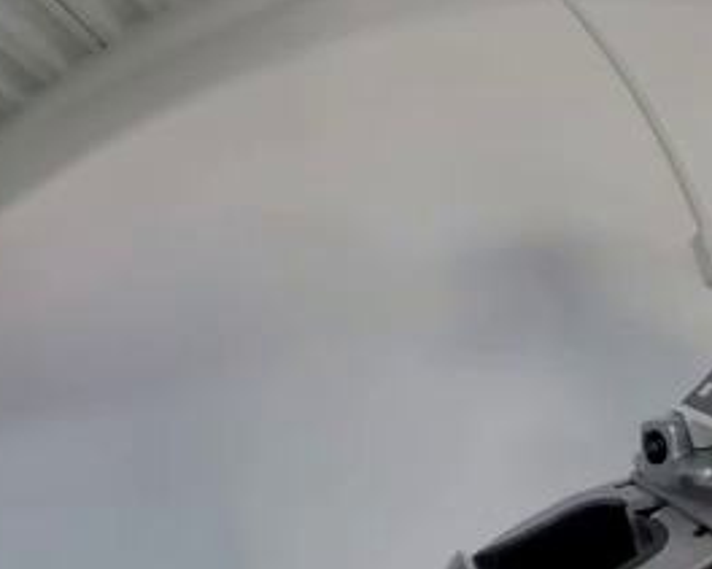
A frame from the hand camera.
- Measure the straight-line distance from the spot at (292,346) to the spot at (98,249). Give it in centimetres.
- approx 61.7 cm
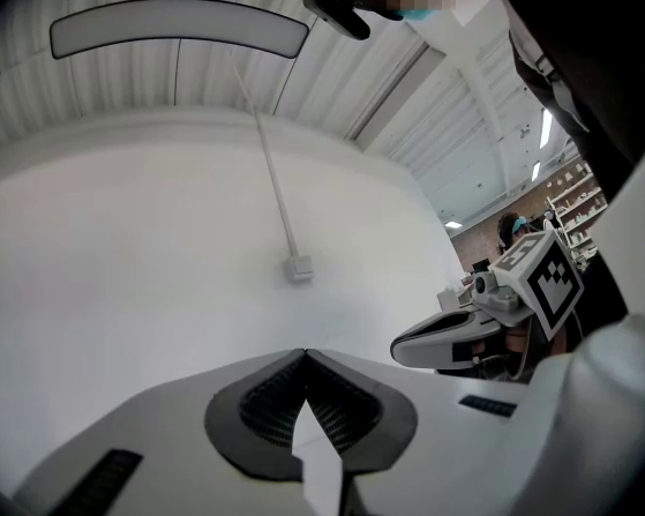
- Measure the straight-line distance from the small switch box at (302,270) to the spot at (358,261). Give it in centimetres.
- approx 32.8 cm
